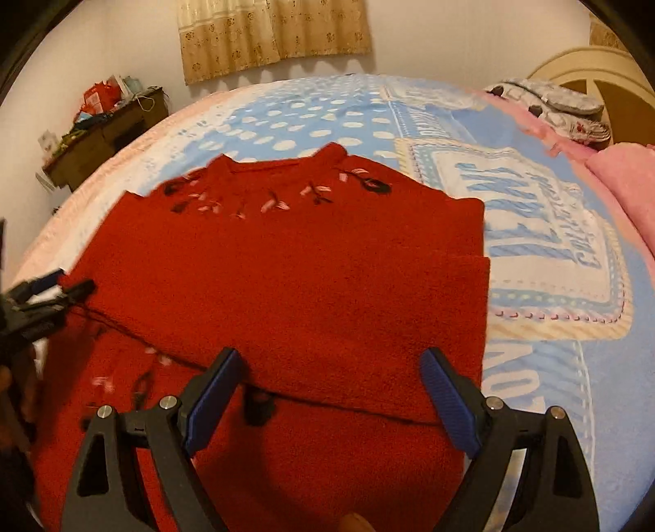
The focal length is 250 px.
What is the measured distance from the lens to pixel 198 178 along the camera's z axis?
0.841ft

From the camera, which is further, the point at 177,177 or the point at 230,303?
the point at 177,177

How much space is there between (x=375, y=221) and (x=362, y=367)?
0.354 ft

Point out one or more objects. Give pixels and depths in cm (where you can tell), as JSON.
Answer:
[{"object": "pink quilt", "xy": [627, 175]}, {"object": "sweater", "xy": [311, 279], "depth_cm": 14.0}]

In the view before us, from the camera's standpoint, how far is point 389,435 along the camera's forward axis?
94mm

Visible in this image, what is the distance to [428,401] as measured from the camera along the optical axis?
97 mm

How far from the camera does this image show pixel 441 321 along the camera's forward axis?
0.117m

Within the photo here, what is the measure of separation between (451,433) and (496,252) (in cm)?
15.2

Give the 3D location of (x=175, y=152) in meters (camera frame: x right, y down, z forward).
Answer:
(-0.297, -0.249, 0.368)

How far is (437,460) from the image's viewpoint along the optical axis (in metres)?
0.083

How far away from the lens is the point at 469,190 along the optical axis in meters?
0.213

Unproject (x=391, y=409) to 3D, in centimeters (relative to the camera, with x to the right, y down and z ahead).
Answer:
(2.7, 5.6, 9.9)

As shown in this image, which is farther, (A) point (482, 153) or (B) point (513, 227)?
(A) point (482, 153)

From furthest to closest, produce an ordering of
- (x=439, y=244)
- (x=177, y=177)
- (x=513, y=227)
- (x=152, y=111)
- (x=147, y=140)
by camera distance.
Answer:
(x=152, y=111)
(x=147, y=140)
(x=177, y=177)
(x=513, y=227)
(x=439, y=244)

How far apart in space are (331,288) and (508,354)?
0.378 ft

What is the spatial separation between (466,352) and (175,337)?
15.8cm

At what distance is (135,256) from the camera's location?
0.570 feet

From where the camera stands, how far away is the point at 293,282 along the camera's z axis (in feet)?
0.459
